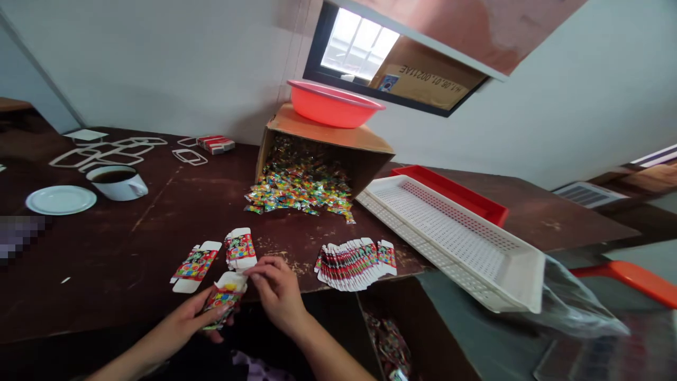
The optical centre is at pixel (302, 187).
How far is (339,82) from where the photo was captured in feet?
2.582

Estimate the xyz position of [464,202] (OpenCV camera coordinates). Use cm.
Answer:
(97.7, 11.9, 99.3)

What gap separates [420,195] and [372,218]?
42.5 centimetres

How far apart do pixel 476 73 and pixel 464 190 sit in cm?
80.5

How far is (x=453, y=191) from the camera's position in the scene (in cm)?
102.6

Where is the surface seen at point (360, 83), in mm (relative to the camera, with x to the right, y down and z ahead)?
(277, -661, 785)

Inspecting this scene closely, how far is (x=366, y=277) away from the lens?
0.429m

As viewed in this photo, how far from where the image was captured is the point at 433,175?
3.649 feet

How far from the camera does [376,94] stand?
85.9 cm

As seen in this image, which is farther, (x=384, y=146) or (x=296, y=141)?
(x=296, y=141)

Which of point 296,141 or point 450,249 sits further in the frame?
point 296,141

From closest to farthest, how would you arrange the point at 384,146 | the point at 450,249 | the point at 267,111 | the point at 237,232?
the point at 237,232 → the point at 384,146 → the point at 450,249 → the point at 267,111

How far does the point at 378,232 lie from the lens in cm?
60.0

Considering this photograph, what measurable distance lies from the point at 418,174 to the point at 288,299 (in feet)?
4.228

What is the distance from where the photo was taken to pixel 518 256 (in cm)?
66.8

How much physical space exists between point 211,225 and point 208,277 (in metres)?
0.170

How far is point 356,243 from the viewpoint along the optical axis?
1.716 feet

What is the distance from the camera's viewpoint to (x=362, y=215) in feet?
2.151

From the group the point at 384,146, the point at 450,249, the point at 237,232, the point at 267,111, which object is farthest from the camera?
the point at 267,111

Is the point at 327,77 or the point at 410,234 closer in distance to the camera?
the point at 410,234

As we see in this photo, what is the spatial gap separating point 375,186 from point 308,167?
0.377 m

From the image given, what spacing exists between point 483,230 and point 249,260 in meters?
0.972

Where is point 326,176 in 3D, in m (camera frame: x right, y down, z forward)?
(0.110, -0.069, 0.742)
